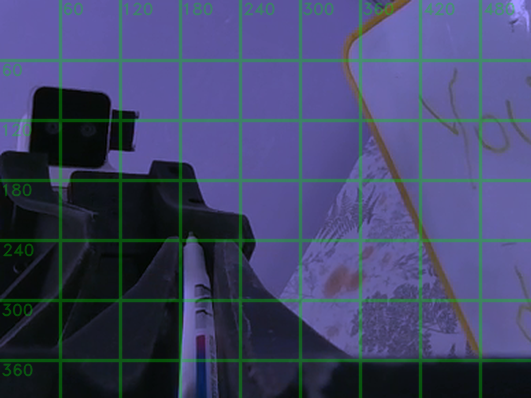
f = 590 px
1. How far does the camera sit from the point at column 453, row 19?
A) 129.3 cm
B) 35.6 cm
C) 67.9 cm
B
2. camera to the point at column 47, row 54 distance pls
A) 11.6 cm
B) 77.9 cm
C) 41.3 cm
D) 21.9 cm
B
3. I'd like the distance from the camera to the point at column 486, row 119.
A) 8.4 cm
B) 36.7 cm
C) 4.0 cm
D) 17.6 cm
B
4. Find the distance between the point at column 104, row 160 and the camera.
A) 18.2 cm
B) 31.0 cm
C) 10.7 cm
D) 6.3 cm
B
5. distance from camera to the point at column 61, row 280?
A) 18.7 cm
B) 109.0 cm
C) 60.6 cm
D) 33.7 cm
A
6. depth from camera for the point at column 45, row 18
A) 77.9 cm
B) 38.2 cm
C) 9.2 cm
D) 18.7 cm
A
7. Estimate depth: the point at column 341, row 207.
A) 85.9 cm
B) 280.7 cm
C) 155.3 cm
A
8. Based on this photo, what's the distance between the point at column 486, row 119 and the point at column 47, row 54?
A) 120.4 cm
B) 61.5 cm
B
